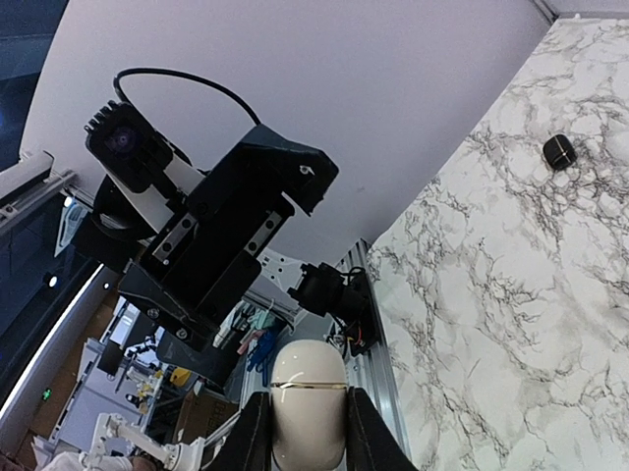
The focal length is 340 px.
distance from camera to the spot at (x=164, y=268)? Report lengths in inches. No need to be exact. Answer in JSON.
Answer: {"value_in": 8}
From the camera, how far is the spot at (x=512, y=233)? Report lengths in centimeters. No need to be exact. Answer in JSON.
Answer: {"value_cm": 40}
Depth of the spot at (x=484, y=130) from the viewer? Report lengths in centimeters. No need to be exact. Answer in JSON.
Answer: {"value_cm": 58}
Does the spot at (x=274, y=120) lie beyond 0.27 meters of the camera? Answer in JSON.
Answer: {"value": true}
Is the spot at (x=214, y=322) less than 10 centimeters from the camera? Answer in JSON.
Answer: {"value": false}
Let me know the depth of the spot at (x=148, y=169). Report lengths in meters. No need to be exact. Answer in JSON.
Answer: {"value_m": 0.19}
